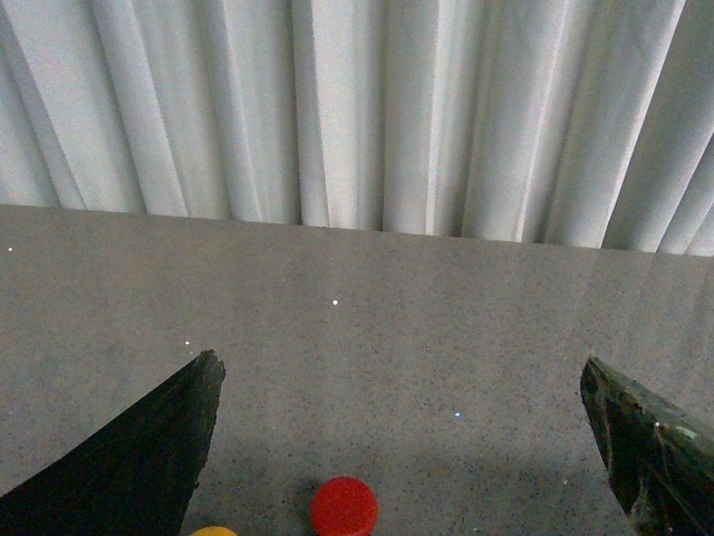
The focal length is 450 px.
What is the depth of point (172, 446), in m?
0.079
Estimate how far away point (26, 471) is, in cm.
34.6
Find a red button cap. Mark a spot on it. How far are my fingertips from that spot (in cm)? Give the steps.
Where the fingertips would meet: at (395, 368), depth ≈ 10.2 cm
Red button cap: at (344, 506), depth ≈ 25.0 cm
Forward = object depth - fingertip depth = 25.0 - 10.2 = 14.8 cm
Right of the fingertips ≈ -1.6 cm
Down from the fingertips ≈ 10.9 cm
Straight-line distance = √(forward² + right² + down²) = √(14.8² + (-1.6)² + 10.9²) = 18.5 cm
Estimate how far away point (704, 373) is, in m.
0.431
